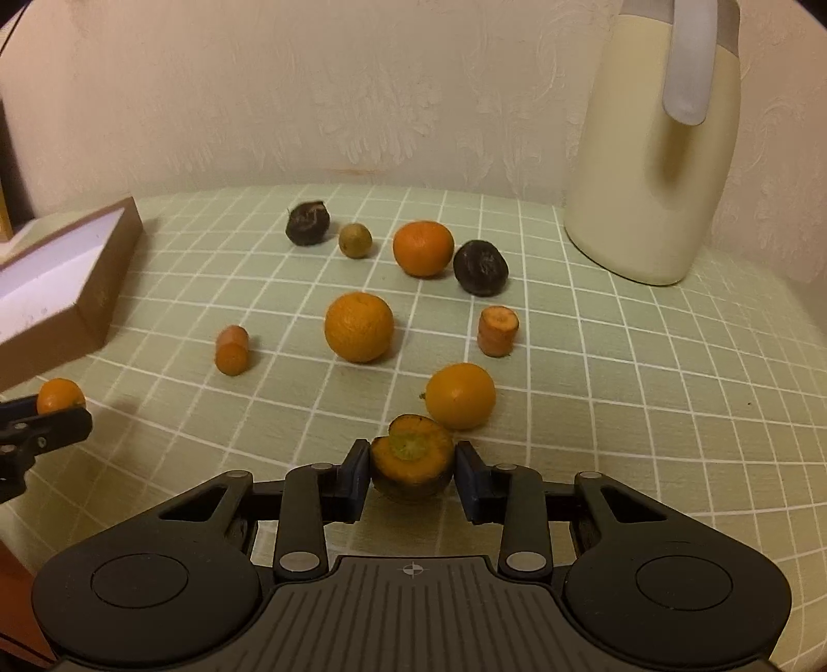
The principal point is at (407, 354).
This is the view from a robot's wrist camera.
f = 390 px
Report x, y, z in m for the cream jug, relative to the camera, with axes x right, y down, z forward.
Answer: (0.146, -0.143, 0.145)
